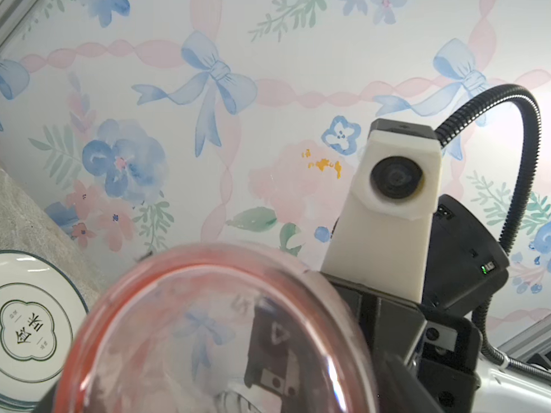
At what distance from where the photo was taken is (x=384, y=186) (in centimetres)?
18.5

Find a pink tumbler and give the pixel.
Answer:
[213,378]

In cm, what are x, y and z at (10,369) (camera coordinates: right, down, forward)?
(-28.0, 16.1, 37.3)

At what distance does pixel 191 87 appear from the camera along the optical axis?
598 millimetres

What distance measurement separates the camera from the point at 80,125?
23.69 inches

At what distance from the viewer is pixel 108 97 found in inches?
23.27

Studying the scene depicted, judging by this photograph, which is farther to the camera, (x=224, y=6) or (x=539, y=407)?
(x=224, y=6)

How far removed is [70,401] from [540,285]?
88.7cm

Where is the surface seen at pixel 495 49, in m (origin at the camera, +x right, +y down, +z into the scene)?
(0.328, -0.227, 0.614)

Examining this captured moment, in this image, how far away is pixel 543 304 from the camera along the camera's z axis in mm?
801

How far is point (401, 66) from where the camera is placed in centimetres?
61.4

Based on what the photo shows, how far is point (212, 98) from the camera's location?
60.7 centimetres

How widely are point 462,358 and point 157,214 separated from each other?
1.837 feet

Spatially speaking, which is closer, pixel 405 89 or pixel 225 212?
pixel 405 89

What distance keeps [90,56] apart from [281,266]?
626mm

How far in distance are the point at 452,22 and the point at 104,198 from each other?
2.073ft

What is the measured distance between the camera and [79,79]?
576mm

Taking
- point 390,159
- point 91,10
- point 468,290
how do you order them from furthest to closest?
point 91,10 > point 468,290 > point 390,159
